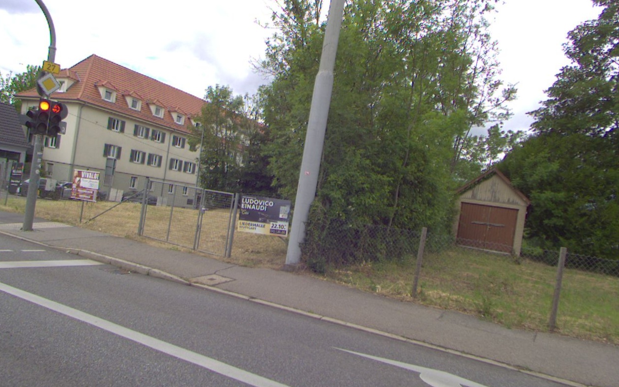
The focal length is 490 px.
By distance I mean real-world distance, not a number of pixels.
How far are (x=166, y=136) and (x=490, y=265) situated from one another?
4938 cm

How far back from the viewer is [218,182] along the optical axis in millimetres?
43426

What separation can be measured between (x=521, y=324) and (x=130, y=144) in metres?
52.3

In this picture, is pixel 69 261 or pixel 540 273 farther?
pixel 540 273

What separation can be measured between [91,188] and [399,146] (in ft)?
29.0

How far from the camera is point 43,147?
49.3 metres

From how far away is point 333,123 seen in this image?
43.1 feet

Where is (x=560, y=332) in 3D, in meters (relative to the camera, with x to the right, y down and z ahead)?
(3.99, 2.15, 8.12)

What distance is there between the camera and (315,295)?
28.3ft

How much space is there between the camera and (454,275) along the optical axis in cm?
1319

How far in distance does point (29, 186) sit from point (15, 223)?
320 cm

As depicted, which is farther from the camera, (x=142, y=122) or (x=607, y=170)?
(x=142, y=122)

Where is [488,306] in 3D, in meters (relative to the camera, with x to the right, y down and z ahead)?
(3.09, 1.90, 8.74)

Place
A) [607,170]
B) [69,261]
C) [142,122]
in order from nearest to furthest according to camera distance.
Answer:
[69,261] → [607,170] → [142,122]

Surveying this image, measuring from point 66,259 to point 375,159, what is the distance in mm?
7508

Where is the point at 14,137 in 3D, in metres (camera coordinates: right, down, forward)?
(-27.04, -4.95, 42.55)

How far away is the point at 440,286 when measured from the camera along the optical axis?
11174 millimetres

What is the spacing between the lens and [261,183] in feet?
151

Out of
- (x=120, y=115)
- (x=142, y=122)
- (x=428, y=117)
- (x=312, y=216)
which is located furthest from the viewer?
(x=142, y=122)

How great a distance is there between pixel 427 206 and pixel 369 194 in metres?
4.55

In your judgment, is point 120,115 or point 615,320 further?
point 120,115

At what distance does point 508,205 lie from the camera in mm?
23153

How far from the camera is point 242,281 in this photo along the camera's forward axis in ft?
29.3
